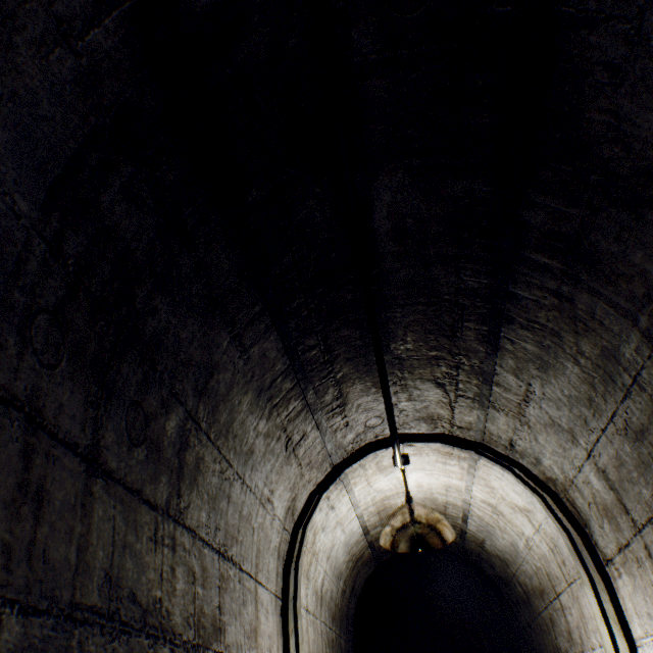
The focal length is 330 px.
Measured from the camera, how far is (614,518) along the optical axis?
56.7 inches

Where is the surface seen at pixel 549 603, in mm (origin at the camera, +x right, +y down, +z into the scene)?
(1623, 2017, 2377)

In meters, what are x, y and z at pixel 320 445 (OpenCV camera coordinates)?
(-0.03, 0.66, 1.82)

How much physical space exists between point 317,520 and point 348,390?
1146 millimetres

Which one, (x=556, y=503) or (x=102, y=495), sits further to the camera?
(x=556, y=503)

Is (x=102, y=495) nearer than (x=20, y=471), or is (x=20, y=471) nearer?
(x=20, y=471)

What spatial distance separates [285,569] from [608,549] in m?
1.62

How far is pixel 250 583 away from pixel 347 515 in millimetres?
1151

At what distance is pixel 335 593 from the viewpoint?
2.78m

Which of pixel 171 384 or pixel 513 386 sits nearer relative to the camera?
pixel 171 384

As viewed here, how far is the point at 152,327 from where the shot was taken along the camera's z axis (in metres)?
0.97

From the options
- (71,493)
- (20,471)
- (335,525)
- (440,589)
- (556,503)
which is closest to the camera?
(20,471)

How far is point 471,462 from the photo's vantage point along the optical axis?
212 cm

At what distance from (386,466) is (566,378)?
138cm

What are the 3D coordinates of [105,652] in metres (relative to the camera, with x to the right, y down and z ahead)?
(-0.53, 0.78, 0.78)

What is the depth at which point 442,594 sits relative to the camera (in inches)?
199

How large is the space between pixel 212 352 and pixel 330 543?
2.08 meters

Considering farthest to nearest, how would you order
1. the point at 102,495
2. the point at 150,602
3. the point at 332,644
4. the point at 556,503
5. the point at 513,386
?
the point at 332,644, the point at 556,503, the point at 513,386, the point at 150,602, the point at 102,495

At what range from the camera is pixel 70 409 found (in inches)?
30.5

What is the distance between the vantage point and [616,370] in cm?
114

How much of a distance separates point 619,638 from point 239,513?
192 centimetres

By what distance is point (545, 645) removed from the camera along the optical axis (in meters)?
2.66

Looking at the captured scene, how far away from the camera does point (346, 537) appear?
2.67 metres
